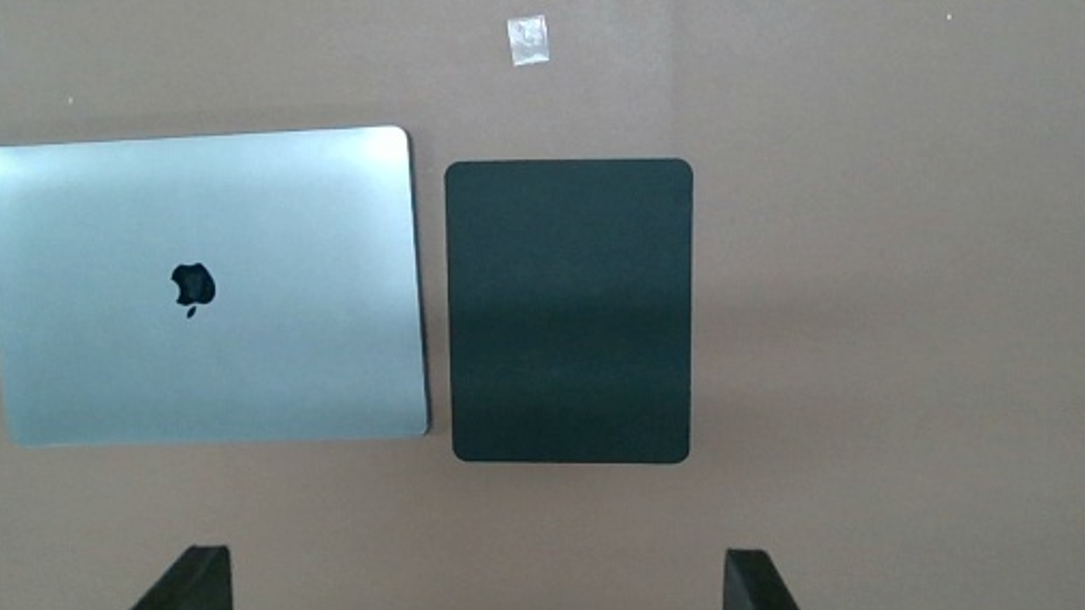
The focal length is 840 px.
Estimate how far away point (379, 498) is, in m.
0.59
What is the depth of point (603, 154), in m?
0.54
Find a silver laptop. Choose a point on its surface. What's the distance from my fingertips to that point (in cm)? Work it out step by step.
Where the fingertips would meet: pixel (479, 568), depth ≈ 16.4 cm
Silver laptop: pixel (203, 287), depth ≈ 56.4 cm
Forward = object depth - fingertip depth = 56.4 - 16.4 = 40.0 cm
Right of the fingertips ≈ -21.2 cm
Down from the fingertips ≈ -3.9 cm
Distance = √(forward² + right² + down²) = √(40.0² + (-21.2)² + (-3.9)²) = 45.4 cm
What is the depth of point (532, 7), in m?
0.53
